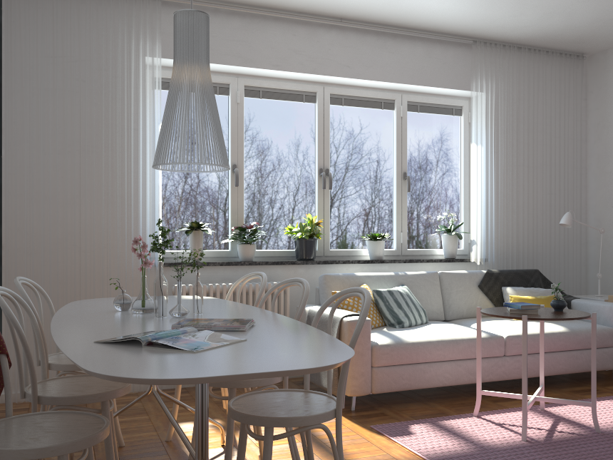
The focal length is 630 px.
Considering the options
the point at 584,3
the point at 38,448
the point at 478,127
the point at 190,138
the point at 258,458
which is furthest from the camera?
the point at 478,127

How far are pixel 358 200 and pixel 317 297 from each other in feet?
3.55

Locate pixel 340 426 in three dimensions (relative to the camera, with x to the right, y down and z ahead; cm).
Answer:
(12, 67, 216)

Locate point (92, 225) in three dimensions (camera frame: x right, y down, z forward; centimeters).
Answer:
(-150, -3, 446)

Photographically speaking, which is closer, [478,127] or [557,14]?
[557,14]

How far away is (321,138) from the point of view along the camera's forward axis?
5.40 metres

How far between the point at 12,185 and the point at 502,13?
389 cm

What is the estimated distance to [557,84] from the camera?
5.96m

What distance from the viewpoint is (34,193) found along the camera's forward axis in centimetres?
431

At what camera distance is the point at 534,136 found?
585 centimetres

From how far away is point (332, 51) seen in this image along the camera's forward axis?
5.22 meters

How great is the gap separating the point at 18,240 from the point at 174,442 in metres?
1.83

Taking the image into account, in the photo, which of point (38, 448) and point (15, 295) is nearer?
point (38, 448)

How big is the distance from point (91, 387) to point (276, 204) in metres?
2.96

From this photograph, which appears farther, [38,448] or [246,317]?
[246,317]

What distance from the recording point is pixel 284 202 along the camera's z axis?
209 inches

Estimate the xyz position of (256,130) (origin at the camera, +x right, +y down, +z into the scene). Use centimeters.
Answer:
(-41, -82, 524)

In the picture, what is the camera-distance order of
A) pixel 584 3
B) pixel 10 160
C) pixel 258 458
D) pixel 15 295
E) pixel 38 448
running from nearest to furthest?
1. pixel 38 448
2. pixel 15 295
3. pixel 258 458
4. pixel 10 160
5. pixel 584 3

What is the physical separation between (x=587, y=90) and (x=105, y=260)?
480cm

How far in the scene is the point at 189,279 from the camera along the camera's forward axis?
476cm

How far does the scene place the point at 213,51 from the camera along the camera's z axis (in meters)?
4.86

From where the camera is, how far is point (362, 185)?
558 centimetres

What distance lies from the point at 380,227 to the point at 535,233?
58.6 inches
